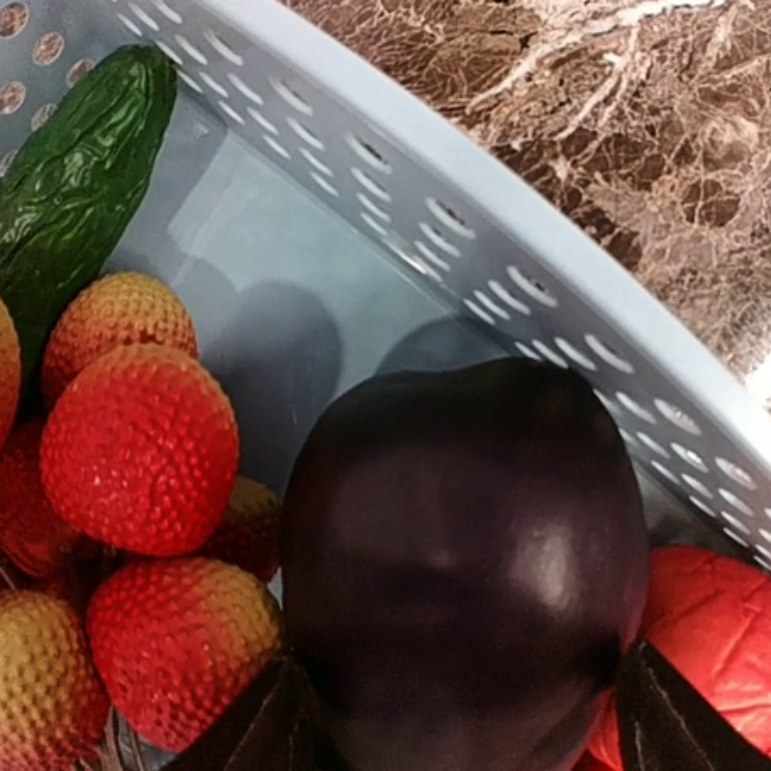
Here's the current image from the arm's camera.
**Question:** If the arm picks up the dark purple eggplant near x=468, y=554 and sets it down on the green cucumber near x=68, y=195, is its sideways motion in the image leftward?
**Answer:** yes

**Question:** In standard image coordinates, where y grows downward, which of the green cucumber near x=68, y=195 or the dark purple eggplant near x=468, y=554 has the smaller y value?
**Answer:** the green cucumber

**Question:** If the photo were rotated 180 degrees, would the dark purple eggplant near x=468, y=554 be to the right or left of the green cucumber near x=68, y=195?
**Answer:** left

